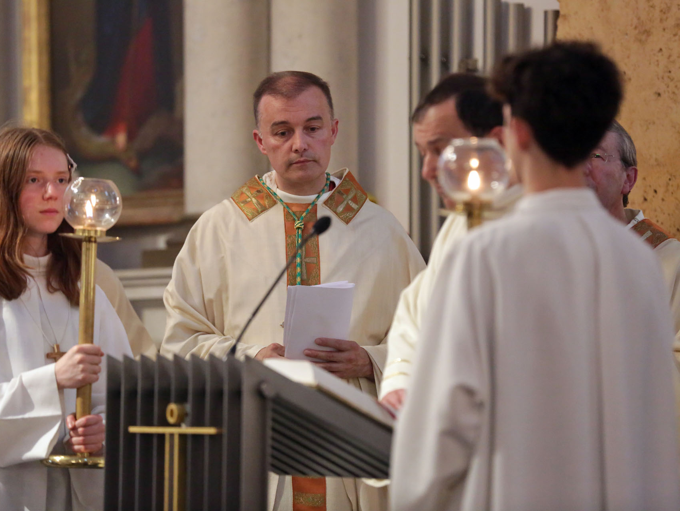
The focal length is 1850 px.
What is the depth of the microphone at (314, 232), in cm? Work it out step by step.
Edges: (329, 217), (227, 354)
Real span across the line of sight ≈ 43.3 cm
Span in pixels = sqrt((329 - 227)^2 + (354 - 217)^2) = 171 px
Distance = focal length * real span / span in pixels = 1850 * 43.3 / 171 = 468.5 cm
